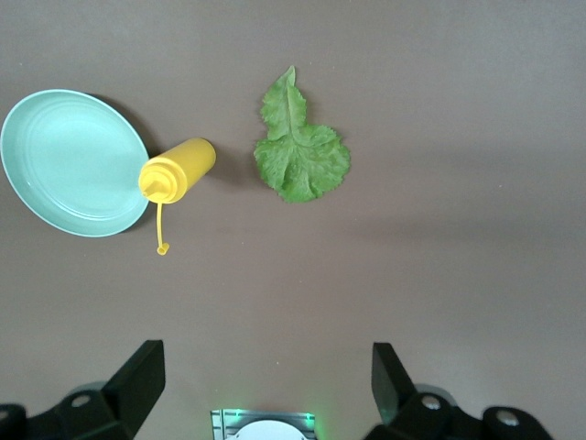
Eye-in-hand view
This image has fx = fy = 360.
Input: In the camera image, which side of the hand is the yellow squeeze bottle on: right or left?
Output: left
Input: Is 60 centimeters of forward travel enough to carry the fingertips beyond the point where they line up with the lettuce leaf? True or false?
Output: true
Input: Horizontally in the photo, is the path from the lettuce leaf to the yellow squeeze bottle to the right or to the left?
Output: left
Input: If the goal is to close the gap to the lettuce leaf, should the gripper travel up or down in the image?
Output: up
Input: If the gripper moves 28 centimeters forward, will its fingertips overshoot the yellow squeeze bottle? True or false?
Output: true
